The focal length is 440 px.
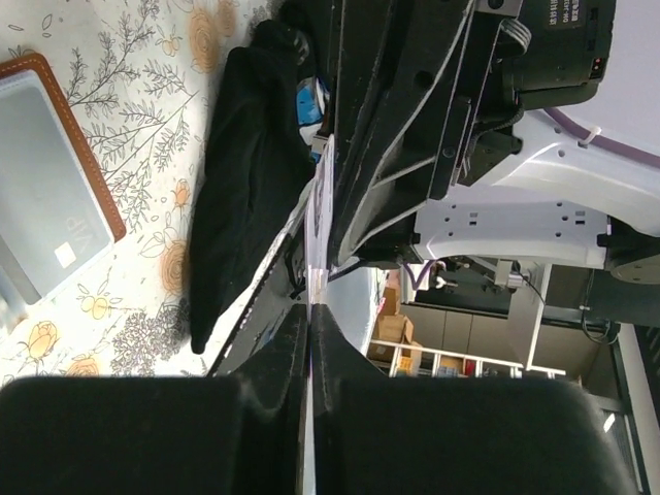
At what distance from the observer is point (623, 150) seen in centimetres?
35.2

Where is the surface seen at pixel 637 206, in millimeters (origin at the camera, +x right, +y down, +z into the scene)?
(253, -33, 368)

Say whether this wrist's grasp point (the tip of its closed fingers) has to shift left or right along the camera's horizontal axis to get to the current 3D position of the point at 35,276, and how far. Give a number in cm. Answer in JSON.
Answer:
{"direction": "left", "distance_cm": 13.1}

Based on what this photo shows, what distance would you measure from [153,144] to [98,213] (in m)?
0.076

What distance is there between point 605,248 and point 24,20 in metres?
0.490

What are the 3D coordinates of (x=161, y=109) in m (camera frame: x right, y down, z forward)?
(-0.113, -0.092, 0.294)

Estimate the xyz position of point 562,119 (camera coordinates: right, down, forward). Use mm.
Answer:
(176, -97, 339)

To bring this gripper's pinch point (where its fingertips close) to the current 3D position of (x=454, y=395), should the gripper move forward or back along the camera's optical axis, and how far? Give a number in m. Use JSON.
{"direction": "back", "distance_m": 0.116}

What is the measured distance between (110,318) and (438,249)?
36.6 cm

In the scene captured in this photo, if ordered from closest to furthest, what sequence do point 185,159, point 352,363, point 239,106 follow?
1. point 352,363
2. point 185,159
3. point 239,106

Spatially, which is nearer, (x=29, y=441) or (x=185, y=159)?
(x=29, y=441)

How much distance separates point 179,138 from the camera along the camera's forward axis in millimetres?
316

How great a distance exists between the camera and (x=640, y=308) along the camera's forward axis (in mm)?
972

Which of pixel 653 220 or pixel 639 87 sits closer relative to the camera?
pixel 653 220

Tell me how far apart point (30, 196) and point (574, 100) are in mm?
303

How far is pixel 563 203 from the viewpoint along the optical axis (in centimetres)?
46.6

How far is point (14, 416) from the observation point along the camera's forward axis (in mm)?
31

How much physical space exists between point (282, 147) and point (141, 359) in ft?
0.773

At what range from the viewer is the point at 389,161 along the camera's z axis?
0.190 m

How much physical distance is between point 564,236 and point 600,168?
12.7 cm

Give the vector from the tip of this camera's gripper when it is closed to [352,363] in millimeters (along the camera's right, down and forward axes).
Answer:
(11, 3, -59)

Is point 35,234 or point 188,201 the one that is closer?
point 35,234

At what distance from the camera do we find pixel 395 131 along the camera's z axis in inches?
6.88

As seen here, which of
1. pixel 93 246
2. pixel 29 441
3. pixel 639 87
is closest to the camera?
pixel 29 441

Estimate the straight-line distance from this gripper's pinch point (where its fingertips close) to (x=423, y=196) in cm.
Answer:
9.8

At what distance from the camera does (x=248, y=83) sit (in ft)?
1.181

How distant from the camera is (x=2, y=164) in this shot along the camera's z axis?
182mm
